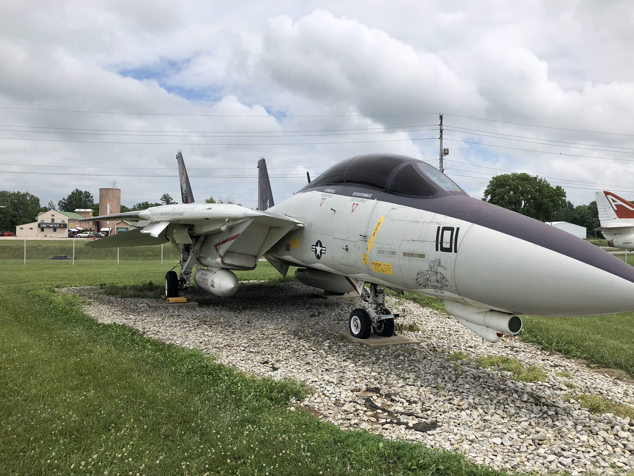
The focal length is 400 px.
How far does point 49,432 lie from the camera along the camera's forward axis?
131 inches

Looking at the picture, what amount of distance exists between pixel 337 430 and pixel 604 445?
93.4 inches

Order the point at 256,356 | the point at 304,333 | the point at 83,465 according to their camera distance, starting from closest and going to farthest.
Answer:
the point at 83,465
the point at 256,356
the point at 304,333

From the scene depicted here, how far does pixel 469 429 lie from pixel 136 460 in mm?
2922

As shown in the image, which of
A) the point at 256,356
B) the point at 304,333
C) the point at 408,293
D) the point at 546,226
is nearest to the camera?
the point at 546,226

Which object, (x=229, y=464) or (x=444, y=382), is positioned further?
(x=444, y=382)

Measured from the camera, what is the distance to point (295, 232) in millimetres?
7637

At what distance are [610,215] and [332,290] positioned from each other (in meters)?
20.2

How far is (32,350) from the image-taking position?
5.57 m

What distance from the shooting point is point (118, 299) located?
37.0ft

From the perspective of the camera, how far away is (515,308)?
397 cm

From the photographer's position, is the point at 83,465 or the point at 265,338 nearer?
the point at 83,465

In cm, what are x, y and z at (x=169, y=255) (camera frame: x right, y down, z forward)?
(-1353, 159, 3653)

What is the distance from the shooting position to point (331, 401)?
14.5 feet

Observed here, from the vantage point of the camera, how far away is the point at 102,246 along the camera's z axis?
532 inches

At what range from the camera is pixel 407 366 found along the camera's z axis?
5.57 meters

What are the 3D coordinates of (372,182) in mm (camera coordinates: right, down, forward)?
(845, -842, 6074)

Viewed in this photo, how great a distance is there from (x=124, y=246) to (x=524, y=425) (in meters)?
12.0

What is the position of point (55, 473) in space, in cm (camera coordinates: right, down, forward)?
(-184, 166, 280)

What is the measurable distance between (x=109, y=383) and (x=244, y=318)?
438 cm

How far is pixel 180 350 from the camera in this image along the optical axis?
608cm

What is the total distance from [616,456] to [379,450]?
202 cm

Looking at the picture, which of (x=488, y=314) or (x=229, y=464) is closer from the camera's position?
(x=229, y=464)
